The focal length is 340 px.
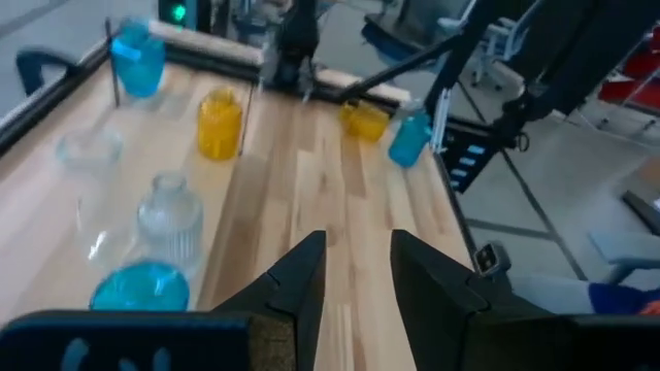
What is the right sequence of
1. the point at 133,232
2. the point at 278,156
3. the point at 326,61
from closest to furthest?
the point at 133,232 < the point at 278,156 < the point at 326,61

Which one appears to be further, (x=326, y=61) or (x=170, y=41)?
(x=326, y=61)

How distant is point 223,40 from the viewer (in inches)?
35.29

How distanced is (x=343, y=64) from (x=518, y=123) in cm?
232.0

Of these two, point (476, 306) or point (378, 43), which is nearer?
point (476, 306)

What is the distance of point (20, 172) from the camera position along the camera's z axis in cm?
44.3

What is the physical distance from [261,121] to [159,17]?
74.60 inches

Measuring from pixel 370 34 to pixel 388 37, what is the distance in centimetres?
16.0

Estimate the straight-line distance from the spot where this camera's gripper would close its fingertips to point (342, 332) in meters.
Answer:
0.35

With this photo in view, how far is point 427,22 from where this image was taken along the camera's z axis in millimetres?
2405

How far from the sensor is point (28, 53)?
556mm

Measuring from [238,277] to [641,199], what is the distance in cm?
357.0

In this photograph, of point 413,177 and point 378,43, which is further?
point 378,43

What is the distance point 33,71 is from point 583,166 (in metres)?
3.84

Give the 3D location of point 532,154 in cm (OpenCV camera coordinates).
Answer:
(180.6, -30.7, 298.6)

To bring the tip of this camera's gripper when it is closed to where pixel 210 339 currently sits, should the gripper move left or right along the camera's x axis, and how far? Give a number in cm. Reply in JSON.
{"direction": "left", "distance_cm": 2.3}

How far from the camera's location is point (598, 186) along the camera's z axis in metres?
2.90

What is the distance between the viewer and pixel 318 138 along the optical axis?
69.9 centimetres

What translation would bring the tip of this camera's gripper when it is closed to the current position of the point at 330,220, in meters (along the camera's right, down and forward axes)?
(-0.013, 0.033, 0.438)

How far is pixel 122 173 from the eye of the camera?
1.443 ft

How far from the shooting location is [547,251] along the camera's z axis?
6.752ft

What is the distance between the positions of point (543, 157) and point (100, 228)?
3.45 meters

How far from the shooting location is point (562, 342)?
0.128 feet

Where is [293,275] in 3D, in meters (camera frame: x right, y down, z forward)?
(-0.008, 0.019, 0.072)

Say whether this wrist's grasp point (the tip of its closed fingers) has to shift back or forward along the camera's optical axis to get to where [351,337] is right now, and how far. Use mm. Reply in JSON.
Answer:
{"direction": "forward", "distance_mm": 308}

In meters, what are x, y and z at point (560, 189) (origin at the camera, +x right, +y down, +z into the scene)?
(1.847, 0.008, 2.676)

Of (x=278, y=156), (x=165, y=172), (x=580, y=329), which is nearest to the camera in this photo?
(x=580, y=329)
